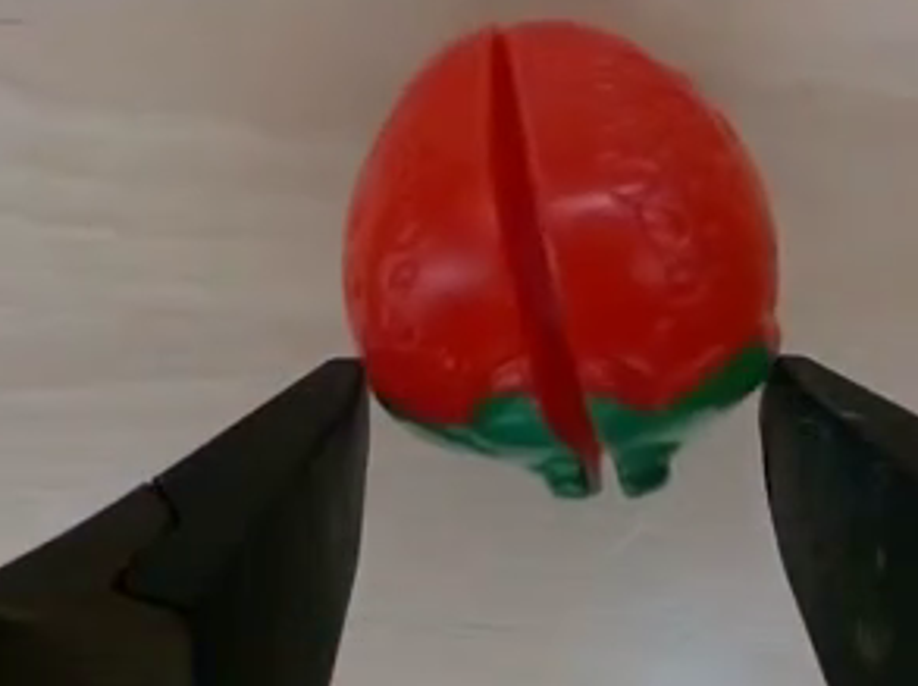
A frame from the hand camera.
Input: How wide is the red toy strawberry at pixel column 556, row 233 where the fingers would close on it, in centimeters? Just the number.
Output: 4.2
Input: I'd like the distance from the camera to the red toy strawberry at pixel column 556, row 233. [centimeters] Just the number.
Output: 8.7
